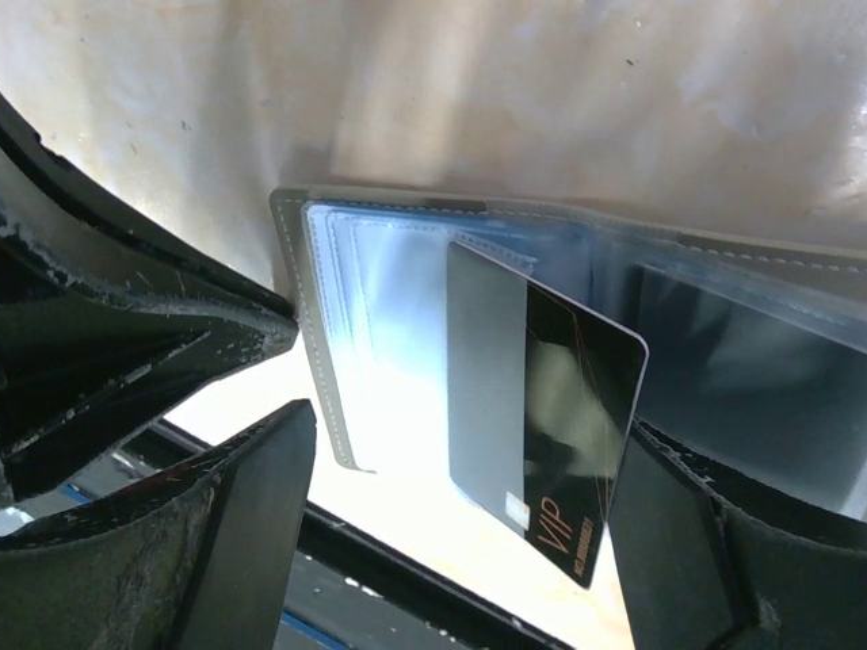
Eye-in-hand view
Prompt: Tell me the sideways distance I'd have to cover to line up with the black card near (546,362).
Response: 0.02 meters to the right

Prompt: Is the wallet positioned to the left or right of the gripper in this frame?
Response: right

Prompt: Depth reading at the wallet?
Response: 0.12 meters

